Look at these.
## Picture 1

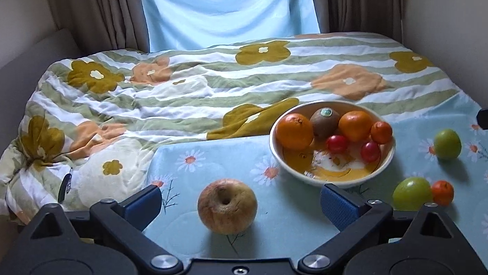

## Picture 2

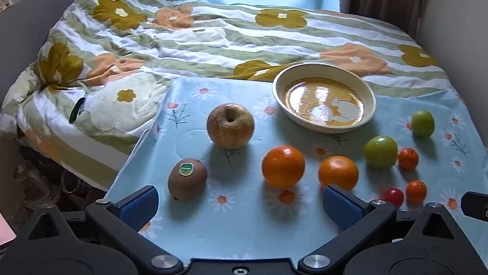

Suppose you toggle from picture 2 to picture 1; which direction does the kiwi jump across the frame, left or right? right
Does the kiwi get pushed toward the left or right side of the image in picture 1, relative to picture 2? right
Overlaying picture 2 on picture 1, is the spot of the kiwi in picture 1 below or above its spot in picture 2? above
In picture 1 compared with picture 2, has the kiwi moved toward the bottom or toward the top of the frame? toward the top
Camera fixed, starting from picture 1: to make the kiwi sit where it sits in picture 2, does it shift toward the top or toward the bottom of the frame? toward the bottom
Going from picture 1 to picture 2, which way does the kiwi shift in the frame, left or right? left
